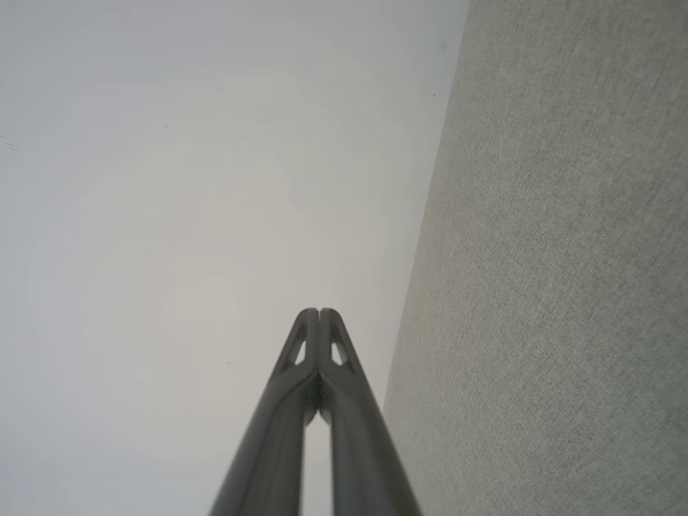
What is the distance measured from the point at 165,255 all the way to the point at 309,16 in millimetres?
438

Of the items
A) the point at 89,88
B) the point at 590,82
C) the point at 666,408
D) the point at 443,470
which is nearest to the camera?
the point at 666,408

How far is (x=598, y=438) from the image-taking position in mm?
154

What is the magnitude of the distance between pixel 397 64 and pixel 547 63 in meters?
0.410

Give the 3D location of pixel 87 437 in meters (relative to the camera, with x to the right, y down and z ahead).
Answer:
(-0.573, 0.400, 0.705)

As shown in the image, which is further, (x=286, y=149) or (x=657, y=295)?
(x=286, y=149)

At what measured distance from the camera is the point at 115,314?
0.632 meters

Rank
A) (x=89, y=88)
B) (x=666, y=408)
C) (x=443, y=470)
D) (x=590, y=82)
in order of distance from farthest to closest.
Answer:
1. (x=89, y=88)
2. (x=443, y=470)
3. (x=590, y=82)
4. (x=666, y=408)

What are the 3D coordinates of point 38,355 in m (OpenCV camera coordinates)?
(-0.617, 0.194, 0.639)

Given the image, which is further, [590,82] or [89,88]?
[89,88]

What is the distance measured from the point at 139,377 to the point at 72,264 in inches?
10.04

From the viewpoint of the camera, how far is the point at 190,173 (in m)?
0.577

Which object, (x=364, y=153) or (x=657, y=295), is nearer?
(x=657, y=295)

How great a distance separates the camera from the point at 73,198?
21.75 inches

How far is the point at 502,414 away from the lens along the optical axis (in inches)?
8.57

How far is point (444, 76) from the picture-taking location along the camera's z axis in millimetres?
571

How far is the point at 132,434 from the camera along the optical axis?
0.710 meters

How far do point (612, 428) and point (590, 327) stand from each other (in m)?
0.043

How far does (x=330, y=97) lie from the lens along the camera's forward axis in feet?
1.847

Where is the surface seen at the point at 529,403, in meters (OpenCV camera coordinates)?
(0.102, 0.080, 0.195)

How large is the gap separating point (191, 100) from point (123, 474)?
836mm

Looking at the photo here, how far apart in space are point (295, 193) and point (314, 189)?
3.4cm

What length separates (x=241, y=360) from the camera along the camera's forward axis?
680 mm
